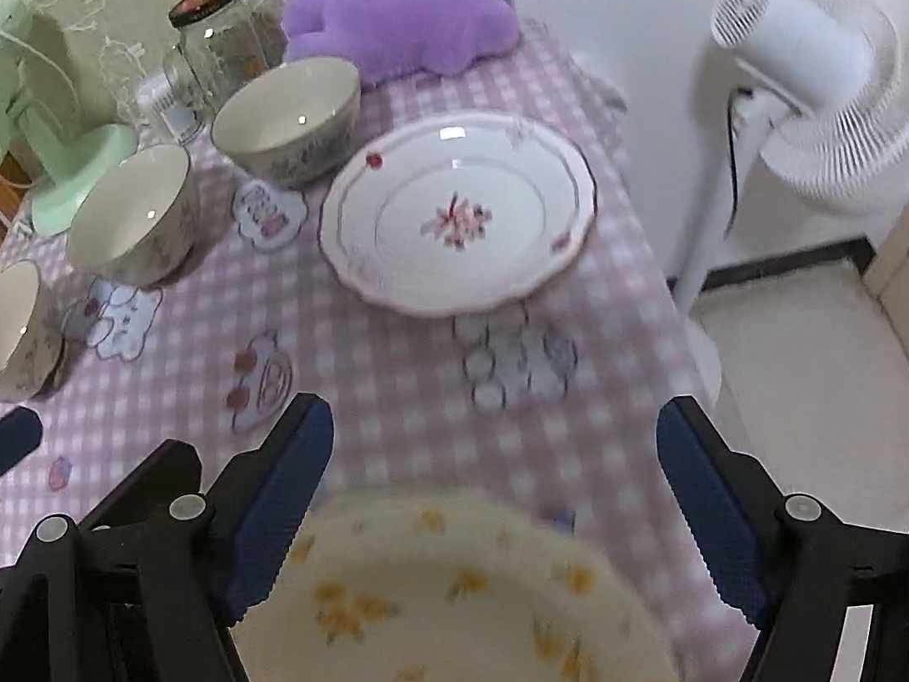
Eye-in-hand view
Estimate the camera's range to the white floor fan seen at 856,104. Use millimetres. approximately 395 millimetres
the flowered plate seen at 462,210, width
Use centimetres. approximately 17.4 centimetres
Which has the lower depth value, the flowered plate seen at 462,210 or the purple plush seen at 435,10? the flowered plate
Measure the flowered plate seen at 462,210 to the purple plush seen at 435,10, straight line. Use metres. approximately 0.205 metres
